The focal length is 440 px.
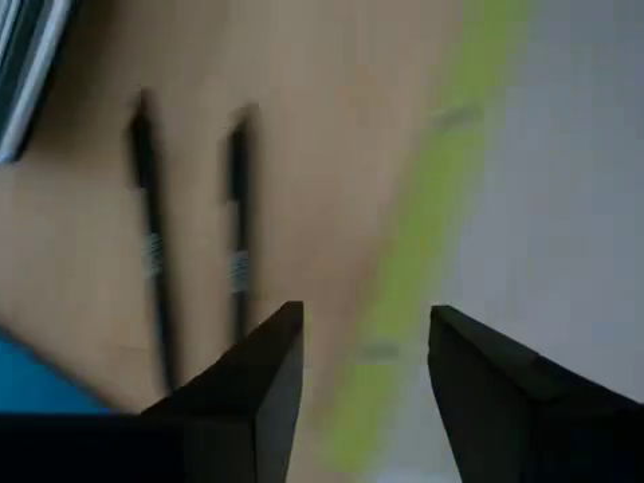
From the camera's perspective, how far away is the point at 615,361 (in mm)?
207

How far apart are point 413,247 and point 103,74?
16.4 centimetres

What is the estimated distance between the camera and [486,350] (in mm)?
75

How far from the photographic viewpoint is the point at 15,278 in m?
0.20

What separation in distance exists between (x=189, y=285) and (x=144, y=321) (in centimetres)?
2.8

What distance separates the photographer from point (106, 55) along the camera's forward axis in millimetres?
197

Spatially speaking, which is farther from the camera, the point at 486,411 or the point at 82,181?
the point at 82,181

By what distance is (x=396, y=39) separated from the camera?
0.20m

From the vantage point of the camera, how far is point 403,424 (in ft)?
0.68

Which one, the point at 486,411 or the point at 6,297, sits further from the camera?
the point at 6,297

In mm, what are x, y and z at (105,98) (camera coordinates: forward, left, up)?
(198, 100, 66)

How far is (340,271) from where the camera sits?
0.20m

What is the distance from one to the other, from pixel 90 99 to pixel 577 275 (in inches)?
9.50

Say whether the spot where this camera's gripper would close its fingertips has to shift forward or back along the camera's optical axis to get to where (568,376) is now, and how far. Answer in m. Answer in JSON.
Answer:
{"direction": "back", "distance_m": 0.043}

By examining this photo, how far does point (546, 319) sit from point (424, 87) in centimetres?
12.3

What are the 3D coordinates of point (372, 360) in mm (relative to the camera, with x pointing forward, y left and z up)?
(206, -24, -56)

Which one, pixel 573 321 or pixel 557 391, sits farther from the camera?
pixel 573 321

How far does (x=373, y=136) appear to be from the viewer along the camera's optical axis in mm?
201

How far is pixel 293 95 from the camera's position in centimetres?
19.9

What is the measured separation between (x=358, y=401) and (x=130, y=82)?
18.3 cm

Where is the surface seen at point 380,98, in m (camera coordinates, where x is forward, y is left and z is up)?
(0.200, -0.027, 0.065)

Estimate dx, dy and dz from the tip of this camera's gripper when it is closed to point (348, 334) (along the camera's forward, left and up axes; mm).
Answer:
(95, -4, -24)

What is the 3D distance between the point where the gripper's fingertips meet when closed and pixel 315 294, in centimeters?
9.5

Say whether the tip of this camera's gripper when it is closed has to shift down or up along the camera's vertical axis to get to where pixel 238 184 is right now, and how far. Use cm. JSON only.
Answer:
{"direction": "up", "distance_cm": 4.6}

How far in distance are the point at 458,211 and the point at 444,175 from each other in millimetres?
18
